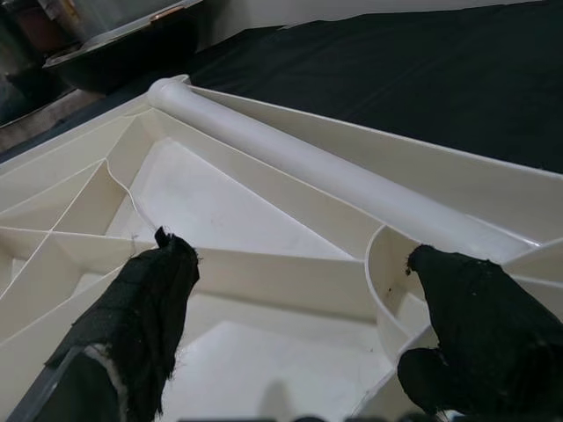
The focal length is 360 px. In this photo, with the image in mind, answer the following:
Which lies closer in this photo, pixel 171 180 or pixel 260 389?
pixel 260 389

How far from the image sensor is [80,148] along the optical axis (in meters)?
0.334

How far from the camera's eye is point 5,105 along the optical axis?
2.576 feet

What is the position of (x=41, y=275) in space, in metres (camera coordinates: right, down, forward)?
(-0.140, 0.036, 0.205)

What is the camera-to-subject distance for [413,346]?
100 mm

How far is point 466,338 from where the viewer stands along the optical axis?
0.076 meters

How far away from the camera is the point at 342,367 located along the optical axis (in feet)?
0.467

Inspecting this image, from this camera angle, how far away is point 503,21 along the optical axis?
363mm

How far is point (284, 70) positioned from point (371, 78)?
138mm

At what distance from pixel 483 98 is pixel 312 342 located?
0.230 m

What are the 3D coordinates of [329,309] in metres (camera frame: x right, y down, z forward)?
(0.019, 0.043, 0.158)

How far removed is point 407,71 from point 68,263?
1.072ft

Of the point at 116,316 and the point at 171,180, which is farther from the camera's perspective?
the point at 171,180

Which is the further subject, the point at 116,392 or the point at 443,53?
the point at 443,53

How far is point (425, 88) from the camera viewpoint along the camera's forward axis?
1.020ft

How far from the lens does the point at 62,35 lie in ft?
2.741

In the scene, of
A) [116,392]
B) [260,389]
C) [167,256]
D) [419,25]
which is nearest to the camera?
[116,392]

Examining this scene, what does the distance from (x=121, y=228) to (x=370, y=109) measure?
8.78 inches

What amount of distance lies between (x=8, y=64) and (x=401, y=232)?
3.204ft

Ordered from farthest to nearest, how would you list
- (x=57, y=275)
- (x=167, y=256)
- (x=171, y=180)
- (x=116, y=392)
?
(x=171, y=180) → (x=57, y=275) → (x=167, y=256) → (x=116, y=392)

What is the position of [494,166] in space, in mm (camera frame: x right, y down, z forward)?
(85, -19, 146)

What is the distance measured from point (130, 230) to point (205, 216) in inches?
2.41

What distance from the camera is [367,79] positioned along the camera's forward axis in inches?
14.25
